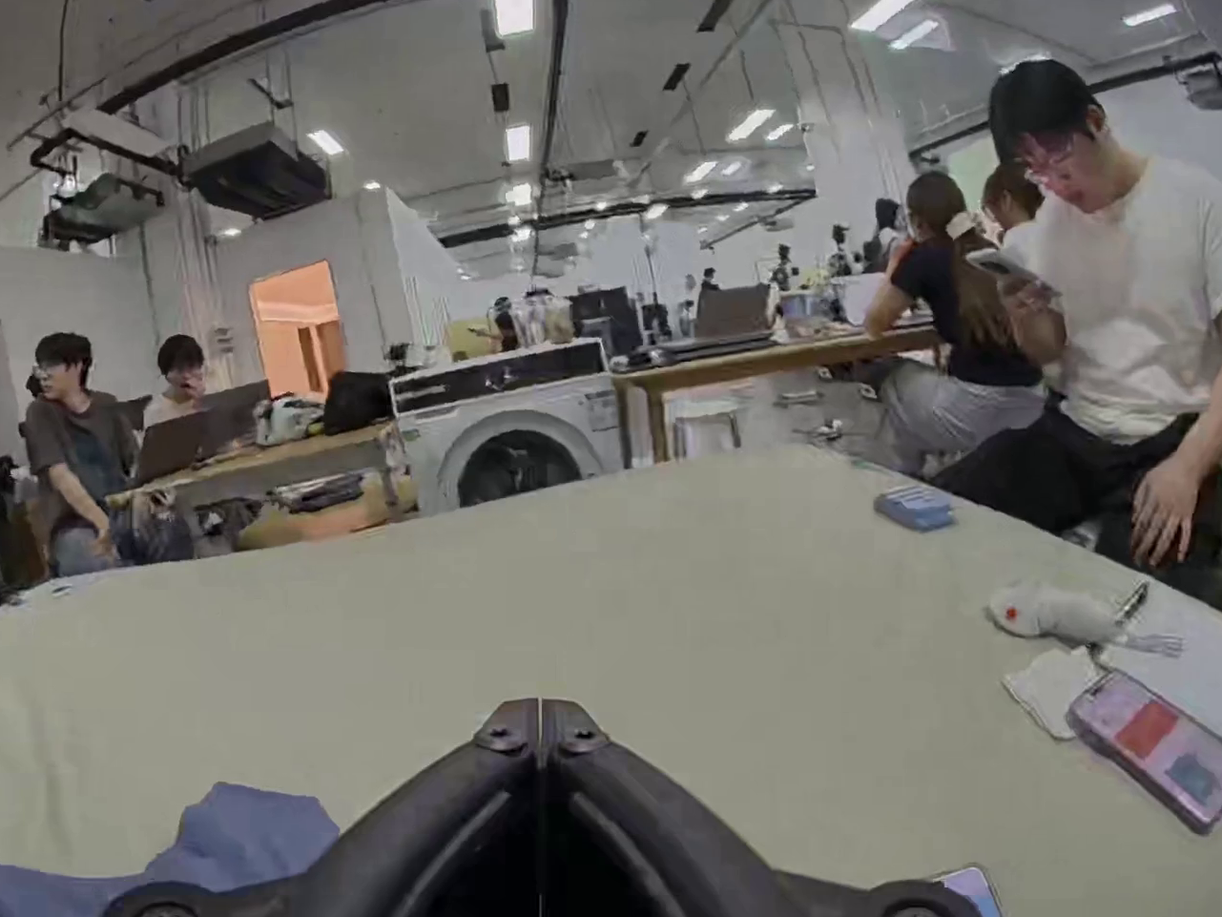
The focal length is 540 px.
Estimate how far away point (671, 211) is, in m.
7.601
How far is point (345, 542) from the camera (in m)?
1.053
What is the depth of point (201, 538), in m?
1.711
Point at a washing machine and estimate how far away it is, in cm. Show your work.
Location: (507, 424)
Edge pixels: (404, 447), (615, 398)
Apparent size = sqrt((615 - 404)**2 + (447 - 398)**2) = 217 px
Actual size ~ 58.4 cm
Depth = focal length * actual size / apparent size = 540 * 58.4 / 217 = 145.3 cm
